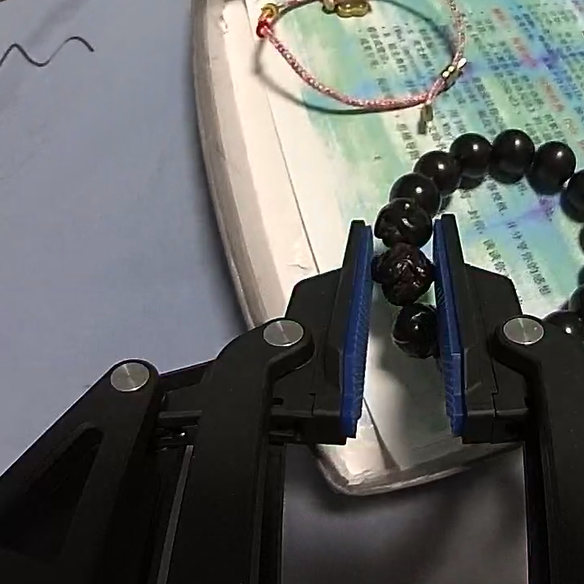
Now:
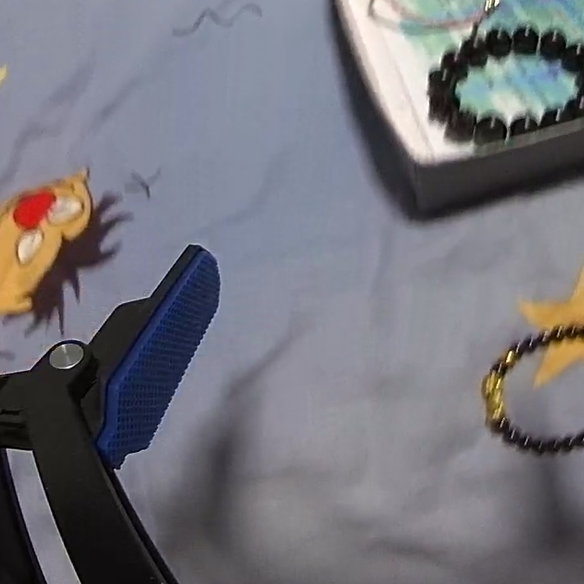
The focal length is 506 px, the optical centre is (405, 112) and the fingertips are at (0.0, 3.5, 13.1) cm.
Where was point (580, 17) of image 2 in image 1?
[580, 99]
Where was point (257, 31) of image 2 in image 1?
[85, 83]
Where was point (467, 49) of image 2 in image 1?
[432, 173]
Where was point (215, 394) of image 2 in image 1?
out of view
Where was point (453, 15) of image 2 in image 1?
[389, 84]
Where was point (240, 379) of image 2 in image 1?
out of view
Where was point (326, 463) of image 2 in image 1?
out of view
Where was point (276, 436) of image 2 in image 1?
out of view
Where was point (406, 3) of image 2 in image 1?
[315, 52]
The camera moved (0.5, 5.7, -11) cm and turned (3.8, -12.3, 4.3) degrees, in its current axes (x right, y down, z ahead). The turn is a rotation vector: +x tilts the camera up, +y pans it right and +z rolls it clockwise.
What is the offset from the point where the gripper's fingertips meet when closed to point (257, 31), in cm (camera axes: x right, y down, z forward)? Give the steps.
In image 1: (85, 83)
Lens distortion: large, but it mostly cancels out here
Corrected for the turn = (85, 83) rotated by (-3.8, 12.3, -4.3) degrees = (221, 136)
Shift in y = 136 - 31 = 105 px
Pixels from centre = 136 - 112 = 24 px
Depth = (focal length · move down - pixels from centre · move ahead) / shift = (506 · 5.7 - 24 · (-11)) / 105 = (2884.2 - (-264)) / 105 = 3148.2 / 105 = 30.0 cm
Right of the camera ≈ -9.0 cm
Down from the camera ≈ -5.0 cm
From the fingertips = (right, down, depth) - fingertips = (-9.0, -5.0, 30.0) - (0.0, 3.5, 13.1) = (-9.0, -8.5, 16.9) cm
Between the fingers? no
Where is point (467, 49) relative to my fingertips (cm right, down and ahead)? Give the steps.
In image 1: (432, 173)
Lens distortion: small
Corrected for the turn = (432, 173) rotated by (-3.8, 12.3, -4.3) degrees = (551, 204)
Shift in y = 204 - 49 = 155 px
Pixels from centre = 204 - 112 = 92 px
Depth = (focal length · move down - pixels from centre · move ahead) / shift = (506 · 5.7 - 92 · (-11)) / 155 = (2884.2 - (-1012)) / 155 = 3896.2 / 155 = 25.1 cm
Right of the camera = (x - centre x) · depth / focal length = (467 - 405) · 25.1 / 506 = 3.1 cm
Down from the camera = (y - centre y) · depth / focal length = (49 - 112) · 25.1 / 506 = -3.1 cm
From the fingertips = (right, down, depth) - fingertips = (3.1, -3.1, 25.1) - (0.0, 3.5, 13.1) = (3.1, -6.6, 12.0) cm
Between the fingers? no
